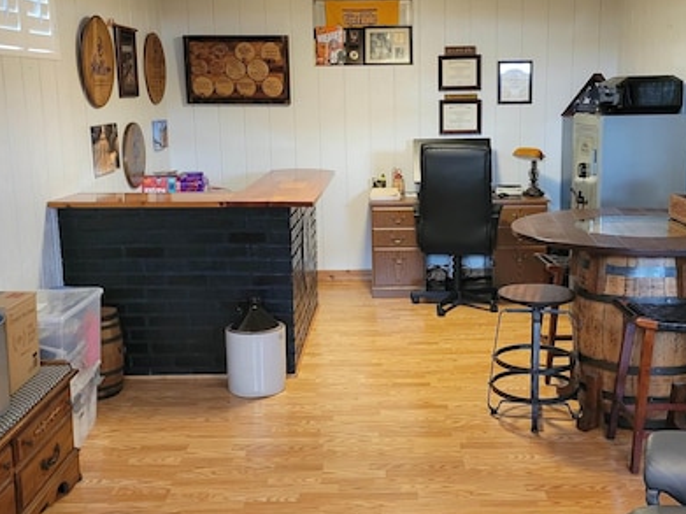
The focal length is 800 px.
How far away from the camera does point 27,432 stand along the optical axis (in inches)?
109

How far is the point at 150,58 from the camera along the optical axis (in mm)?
5796

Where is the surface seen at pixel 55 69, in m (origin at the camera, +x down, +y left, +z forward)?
(-0.95, 1.46, 4.14)

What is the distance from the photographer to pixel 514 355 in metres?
4.59

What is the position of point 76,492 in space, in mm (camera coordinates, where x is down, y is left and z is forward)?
(906, 1025, 3161)

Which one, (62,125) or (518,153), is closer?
(62,125)

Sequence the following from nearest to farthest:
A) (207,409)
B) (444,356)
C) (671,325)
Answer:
(671,325) < (207,409) < (444,356)

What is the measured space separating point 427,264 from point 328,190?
1003 millimetres

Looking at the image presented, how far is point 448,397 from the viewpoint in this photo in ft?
13.1

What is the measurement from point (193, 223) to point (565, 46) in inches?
138

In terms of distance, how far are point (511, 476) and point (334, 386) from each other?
1.27 meters

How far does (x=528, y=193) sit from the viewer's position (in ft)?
19.7

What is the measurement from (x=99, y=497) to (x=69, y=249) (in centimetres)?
156

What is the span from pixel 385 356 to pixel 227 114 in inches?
105

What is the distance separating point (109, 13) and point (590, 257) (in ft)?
10.8

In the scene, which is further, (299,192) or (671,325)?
(299,192)

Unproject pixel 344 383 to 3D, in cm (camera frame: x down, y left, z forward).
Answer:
(67, -1, 424)

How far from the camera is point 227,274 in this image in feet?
13.9

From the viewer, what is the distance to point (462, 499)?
2999 millimetres

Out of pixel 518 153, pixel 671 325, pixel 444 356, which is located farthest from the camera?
pixel 518 153

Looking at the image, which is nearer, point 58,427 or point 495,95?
point 58,427

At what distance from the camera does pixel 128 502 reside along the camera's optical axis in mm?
3071

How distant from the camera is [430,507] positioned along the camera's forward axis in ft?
9.68
